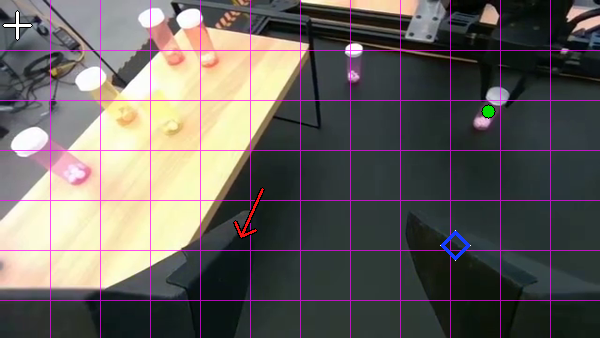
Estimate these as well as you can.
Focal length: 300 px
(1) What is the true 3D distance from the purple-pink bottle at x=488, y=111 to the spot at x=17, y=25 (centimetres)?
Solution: 334.2 cm.
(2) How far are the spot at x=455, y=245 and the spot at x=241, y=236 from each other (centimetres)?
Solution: 5.7 cm.
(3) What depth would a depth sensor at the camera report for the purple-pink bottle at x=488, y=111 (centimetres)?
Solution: 41.7 cm.
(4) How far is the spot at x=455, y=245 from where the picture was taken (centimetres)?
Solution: 7.7 cm.
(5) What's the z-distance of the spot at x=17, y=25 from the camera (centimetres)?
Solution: 236.6 cm.
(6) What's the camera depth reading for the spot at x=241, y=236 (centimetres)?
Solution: 8.6 cm.
